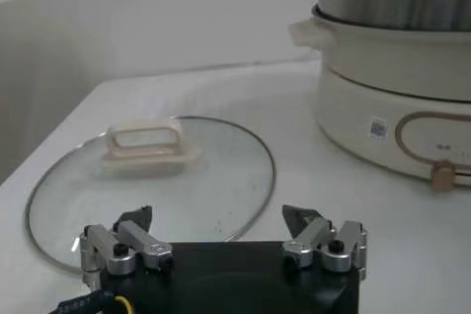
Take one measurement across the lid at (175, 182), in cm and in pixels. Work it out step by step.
Physical size: about 28.1 cm
Edges: (25, 214), (274, 162)
Apparent size = sqrt((274 - 25)^2 + (214 - 162)^2) = 254 px
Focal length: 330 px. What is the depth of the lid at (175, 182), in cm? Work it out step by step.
Distance from the camera = focal length * physical size / apparent size = 330 * 28.1 / 254 = 36.5 cm
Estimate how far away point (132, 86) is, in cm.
67.2
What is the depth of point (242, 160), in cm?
38.9
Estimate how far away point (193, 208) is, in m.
0.33
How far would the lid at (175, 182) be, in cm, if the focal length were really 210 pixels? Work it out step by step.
Distance from the camera = focal length * physical size / apparent size = 210 * 28.1 / 254 = 23.2 cm
